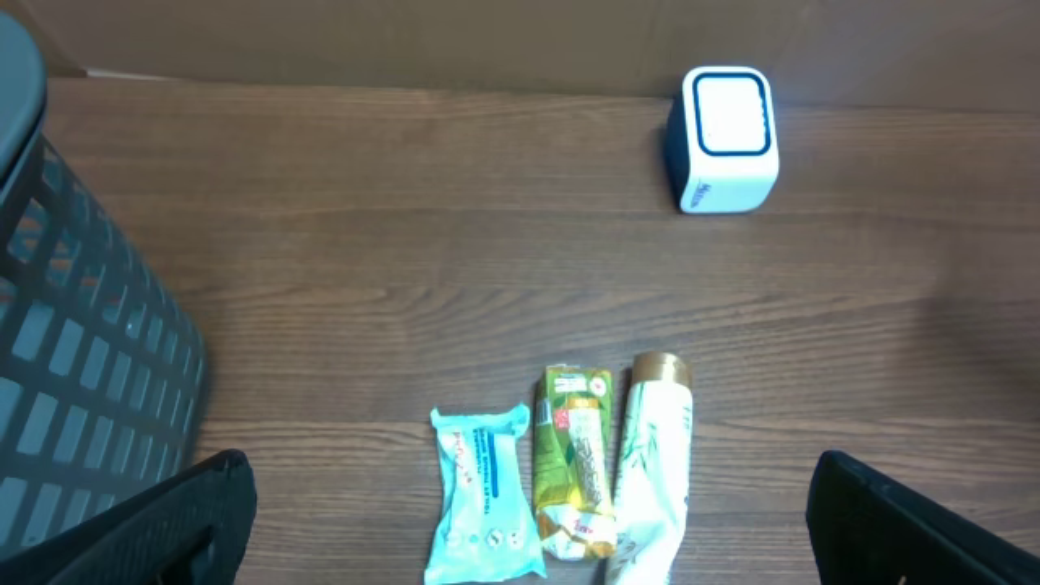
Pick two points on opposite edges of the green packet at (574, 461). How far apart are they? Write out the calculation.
Real span ≈ 5.2 cm
Edges: (535, 463), (605, 461)
Span in the image = √((605 - 535)² + (463 - 461)²) = 70 px
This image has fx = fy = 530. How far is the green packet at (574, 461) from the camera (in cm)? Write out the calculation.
Depth = focal length · real span / span in the image = 530 · 5.2 / 70 = 39.4 cm
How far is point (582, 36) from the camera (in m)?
0.546
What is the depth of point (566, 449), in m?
0.386
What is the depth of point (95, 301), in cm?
26.6
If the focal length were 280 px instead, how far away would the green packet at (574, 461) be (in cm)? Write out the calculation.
Depth = focal length · real span / span in the image = 280 · 5.2 / 70 = 20.8 cm
